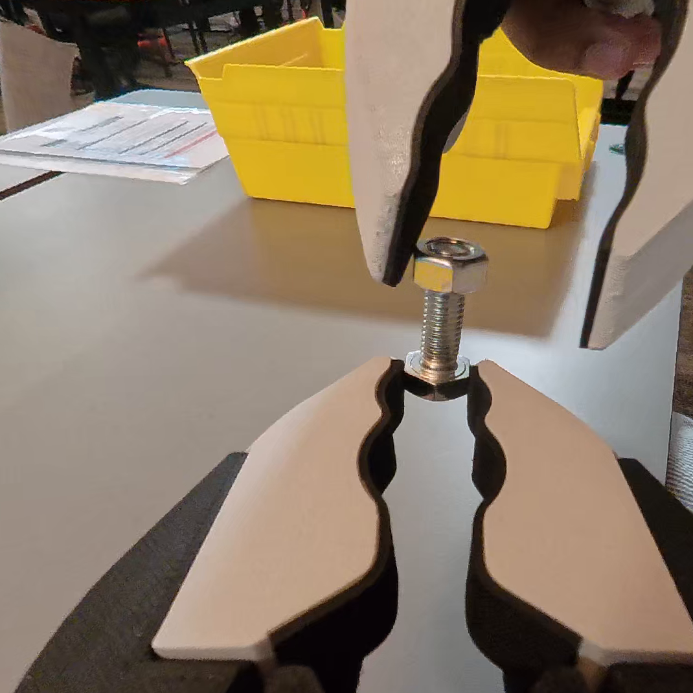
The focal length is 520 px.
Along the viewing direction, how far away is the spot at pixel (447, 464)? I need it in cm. Approximately 22.7 centimetres.
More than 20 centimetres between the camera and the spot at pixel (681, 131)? No.
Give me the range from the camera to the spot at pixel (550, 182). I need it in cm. Approximately 36.3 centimetres.
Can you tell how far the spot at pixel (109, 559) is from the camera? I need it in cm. Approximately 21.7 centimetres.
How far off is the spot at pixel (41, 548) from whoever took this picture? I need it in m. Approximately 0.227 metres.
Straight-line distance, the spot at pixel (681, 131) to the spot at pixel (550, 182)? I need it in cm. Approximately 30.5 centimetres.
